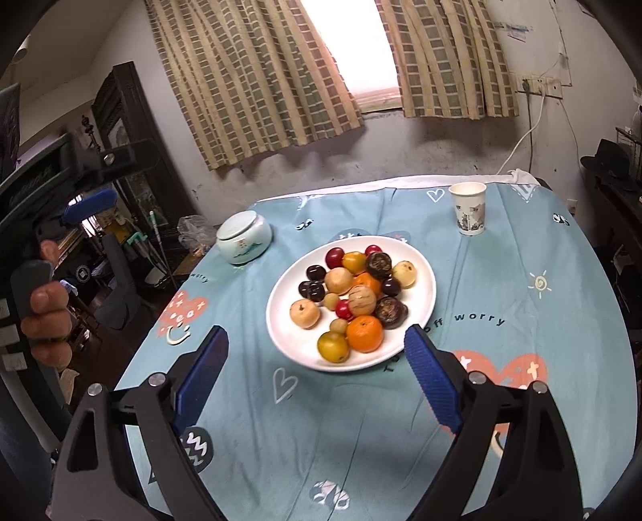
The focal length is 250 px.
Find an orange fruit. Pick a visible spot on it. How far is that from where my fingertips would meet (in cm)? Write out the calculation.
Where the fingertips would meet: pixel (319, 329), depth ≈ 12.9 cm
Orange fruit: pixel (364, 333), depth ≈ 28.0 cm
Forward = object depth − fingertip depth = 28.0 − 12.9 = 15.1 cm
Right of the fingertips ≈ 5.4 cm
Down from the fingertips ≈ 4.8 cm
Total distance = √(forward² + right² + down²) = √(15.1² + 5.4² + 4.8²) = 16.7 cm
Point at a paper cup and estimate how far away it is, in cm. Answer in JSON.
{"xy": [469, 196], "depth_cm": 34.2}
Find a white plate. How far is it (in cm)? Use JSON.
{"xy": [297, 342], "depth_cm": 34.0}
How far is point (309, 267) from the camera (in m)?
0.418
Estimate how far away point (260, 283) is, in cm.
47.9
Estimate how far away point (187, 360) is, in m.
0.079
